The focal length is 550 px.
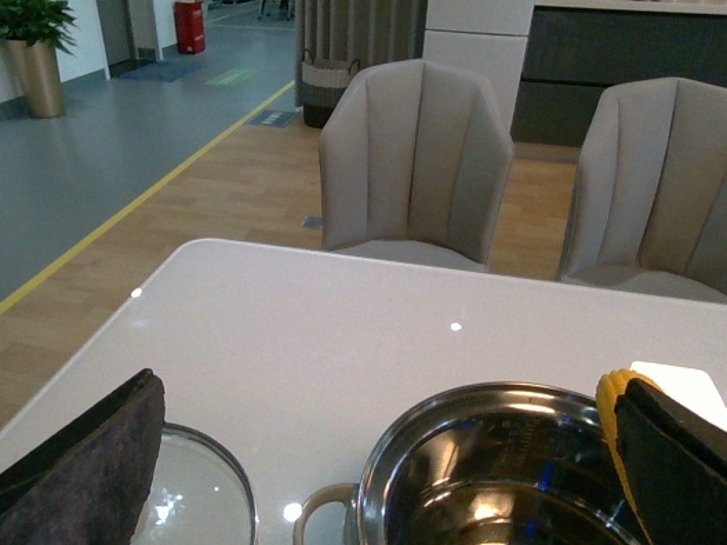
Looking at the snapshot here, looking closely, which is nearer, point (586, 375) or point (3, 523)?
point (3, 523)

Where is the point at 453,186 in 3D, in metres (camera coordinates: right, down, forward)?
(0.230, -0.221, 1.436)

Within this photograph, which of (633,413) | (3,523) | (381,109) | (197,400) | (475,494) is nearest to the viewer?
(3,523)

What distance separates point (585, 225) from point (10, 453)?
4.127 ft

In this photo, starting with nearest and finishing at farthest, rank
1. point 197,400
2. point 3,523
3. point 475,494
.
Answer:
point 3,523
point 475,494
point 197,400

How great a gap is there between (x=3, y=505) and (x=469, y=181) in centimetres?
138.7

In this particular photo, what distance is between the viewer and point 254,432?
0.550 metres

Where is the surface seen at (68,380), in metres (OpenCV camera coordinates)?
(-0.334, 0.121, 0.601)

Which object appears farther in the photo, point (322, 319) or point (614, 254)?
point (614, 254)

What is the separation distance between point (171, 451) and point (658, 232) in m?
1.321

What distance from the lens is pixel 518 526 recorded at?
1.343ft

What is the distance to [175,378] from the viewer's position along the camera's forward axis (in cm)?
61.4

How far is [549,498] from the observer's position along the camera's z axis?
40.9cm

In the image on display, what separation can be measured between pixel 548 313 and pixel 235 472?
465 millimetres

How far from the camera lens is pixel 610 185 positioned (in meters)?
1.340

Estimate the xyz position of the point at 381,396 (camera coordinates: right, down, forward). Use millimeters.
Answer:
(19, 136, 604)

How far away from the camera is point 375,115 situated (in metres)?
1.410

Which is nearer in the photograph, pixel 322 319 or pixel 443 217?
pixel 322 319

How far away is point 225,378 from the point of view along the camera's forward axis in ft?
2.027

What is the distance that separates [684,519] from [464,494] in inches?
13.56

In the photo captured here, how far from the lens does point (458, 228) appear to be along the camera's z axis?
1.452m

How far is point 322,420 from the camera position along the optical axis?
568mm

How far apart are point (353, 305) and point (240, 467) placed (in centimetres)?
30.5
